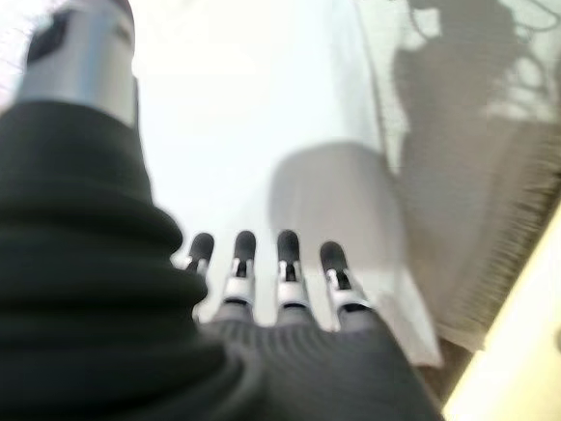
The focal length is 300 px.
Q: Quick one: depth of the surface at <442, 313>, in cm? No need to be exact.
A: Around 38cm
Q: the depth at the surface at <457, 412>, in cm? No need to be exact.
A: Around 49cm
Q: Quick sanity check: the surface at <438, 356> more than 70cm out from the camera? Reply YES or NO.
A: NO
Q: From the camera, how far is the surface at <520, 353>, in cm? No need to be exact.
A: Around 48cm
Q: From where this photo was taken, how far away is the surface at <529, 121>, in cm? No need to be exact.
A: Around 38cm
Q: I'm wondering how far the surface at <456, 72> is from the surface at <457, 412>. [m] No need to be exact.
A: Around 0.46m
